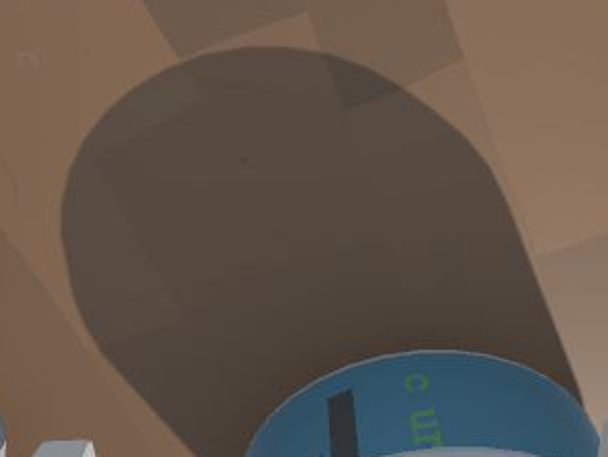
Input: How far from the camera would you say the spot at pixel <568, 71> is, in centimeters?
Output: about 13.1 cm
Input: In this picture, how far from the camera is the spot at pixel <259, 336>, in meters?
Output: about 0.161 m
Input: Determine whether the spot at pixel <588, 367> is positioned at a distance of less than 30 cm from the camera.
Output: yes
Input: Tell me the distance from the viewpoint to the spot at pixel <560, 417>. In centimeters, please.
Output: about 15.1 cm
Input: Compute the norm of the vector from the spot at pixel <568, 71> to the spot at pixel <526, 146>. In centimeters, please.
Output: about 1.5 cm
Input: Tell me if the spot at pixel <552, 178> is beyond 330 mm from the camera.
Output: no
